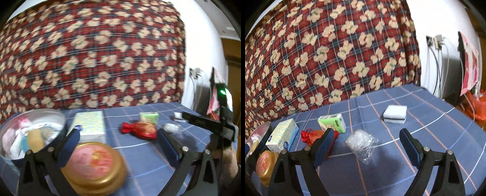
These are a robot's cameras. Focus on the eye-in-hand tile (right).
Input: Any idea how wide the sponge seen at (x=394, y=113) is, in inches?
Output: Approx. 2.4 in
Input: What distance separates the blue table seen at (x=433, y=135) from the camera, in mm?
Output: Approx. 166 mm
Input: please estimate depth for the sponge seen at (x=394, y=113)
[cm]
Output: Approx. 23.2 cm
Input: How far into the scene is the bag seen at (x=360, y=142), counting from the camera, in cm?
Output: Approx. 18.1 cm
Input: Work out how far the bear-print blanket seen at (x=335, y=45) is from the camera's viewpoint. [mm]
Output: Approx. 321 mm
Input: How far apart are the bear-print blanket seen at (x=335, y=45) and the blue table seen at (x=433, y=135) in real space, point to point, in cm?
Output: Approx. 46.1 cm
